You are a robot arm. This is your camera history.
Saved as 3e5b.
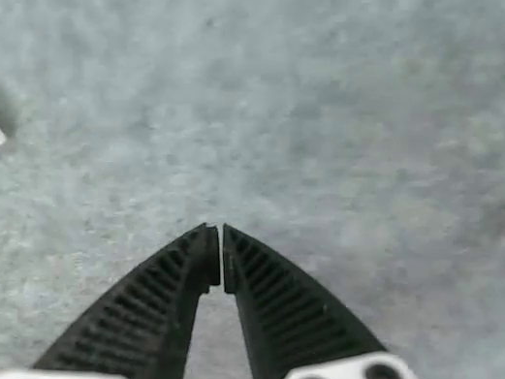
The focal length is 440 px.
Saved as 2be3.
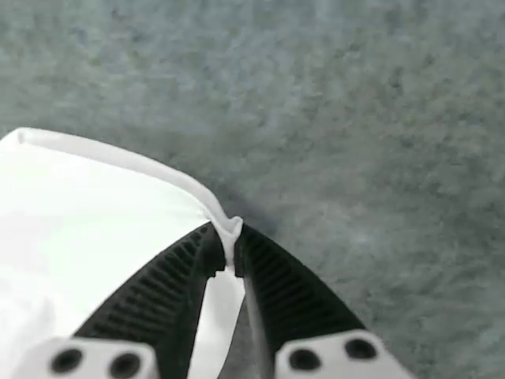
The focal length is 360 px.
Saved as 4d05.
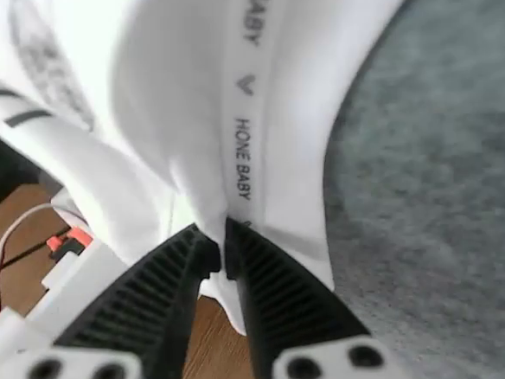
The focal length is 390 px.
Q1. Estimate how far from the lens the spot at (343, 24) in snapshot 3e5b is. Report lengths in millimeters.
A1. Estimated at 126 millimeters.

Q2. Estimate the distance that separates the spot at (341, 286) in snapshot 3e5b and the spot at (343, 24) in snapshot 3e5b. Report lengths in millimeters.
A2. They're about 92 millimeters apart.

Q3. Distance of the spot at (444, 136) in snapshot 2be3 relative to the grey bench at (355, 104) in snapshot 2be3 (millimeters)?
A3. 33 millimeters

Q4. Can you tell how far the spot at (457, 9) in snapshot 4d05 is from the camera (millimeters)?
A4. Approximately 63 millimeters.

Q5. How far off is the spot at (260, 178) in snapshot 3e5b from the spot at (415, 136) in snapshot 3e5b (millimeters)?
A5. Best guess: 51 millimeters.

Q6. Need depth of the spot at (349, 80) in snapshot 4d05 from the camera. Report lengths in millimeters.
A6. 82 millimeters, roughly.

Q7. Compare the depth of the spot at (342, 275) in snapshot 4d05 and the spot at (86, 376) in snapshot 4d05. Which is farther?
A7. That's the spot at (342, 275) in snapshot 4d05.

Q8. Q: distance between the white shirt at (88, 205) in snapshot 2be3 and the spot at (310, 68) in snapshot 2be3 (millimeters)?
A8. My estimate is 92 millimeters.

